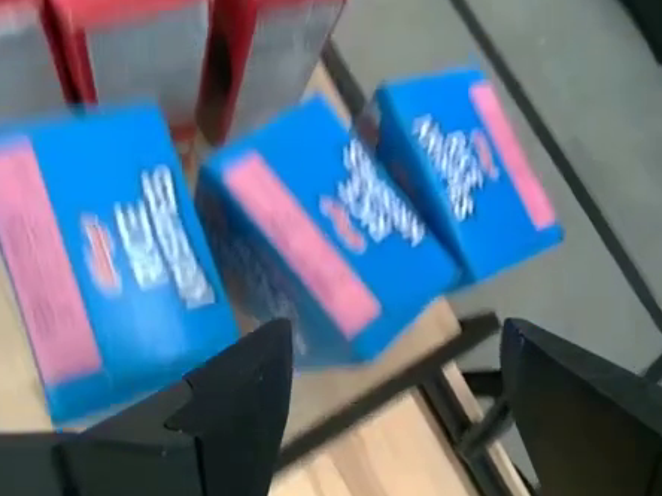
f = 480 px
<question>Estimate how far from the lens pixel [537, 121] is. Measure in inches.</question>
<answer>It's 65.2 inches away.</answer>
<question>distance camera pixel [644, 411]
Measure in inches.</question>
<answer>That's 2.4 inches.</answer>
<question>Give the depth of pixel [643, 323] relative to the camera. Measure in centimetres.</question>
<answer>It's 154.1 centimetres away.</answer>
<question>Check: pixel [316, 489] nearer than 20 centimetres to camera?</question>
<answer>no</answer>
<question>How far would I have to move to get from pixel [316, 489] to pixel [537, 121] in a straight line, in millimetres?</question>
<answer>They're about 1612 millimetres apart.</answer>
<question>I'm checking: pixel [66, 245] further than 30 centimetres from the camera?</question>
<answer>no</answer>
